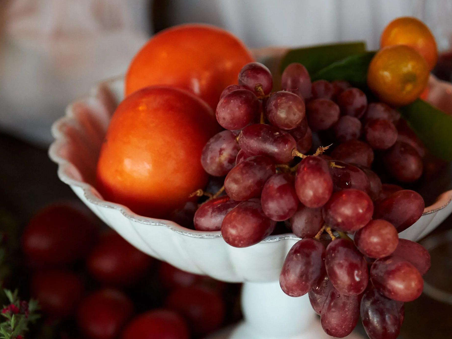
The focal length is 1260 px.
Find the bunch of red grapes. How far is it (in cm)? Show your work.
Location: (320, 193)
Edges: (242, 68), (402, 322)
Span in the image = √((402 - 242)² + (322 - 68)²) = 300 px
Actual span ≈ 15.3 cm
Depth = focal length · actual span / span in the image = 1260 · 15.3 / 300 = 64.3 cm
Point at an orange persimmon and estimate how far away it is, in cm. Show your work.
Location: (155, 150)
Edges: (128, 206), (184, 91)
Span in the image = √((184 - 128)² + (206 - 91)²) = 128 px
Actual span ≈ 7.1 cm
Depth = focal length · actual span / span in the image = 1260 · 7.1 / 128 = 69.9 cm
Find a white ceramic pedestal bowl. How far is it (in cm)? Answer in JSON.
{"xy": [274, 329], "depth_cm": 80.3}
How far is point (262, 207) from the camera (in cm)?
63.9
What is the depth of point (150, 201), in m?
0.710
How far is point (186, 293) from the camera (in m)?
0.881
